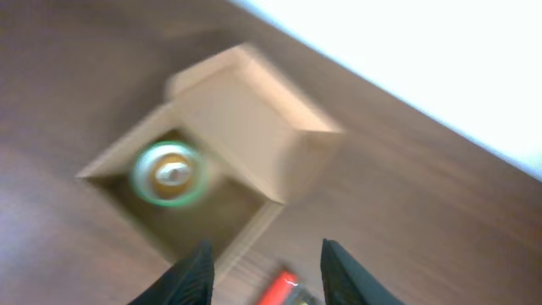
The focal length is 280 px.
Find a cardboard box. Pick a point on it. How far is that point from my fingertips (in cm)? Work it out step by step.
Where the fingertips would meet: at (267, 252), depth ~ 9.5 cm
Cardboard box: at (235, 111), depth ~ 37.6 cm
Forward = object depth - fingertip depth = 37.6 - 9.5 = 28.1 cm
Right of the fingertips ~ -4.4 cm
Down from the fingertips ~ -9.0 cm
Distance = sqrt(forward**2 + right**2 + down**2) = sqrt(28.1**2 + (-4.4)**2 + (-9.0)**2) = 29.8 cm
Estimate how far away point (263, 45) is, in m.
0.508
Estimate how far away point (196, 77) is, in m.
0.363
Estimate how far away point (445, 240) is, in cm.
48.4
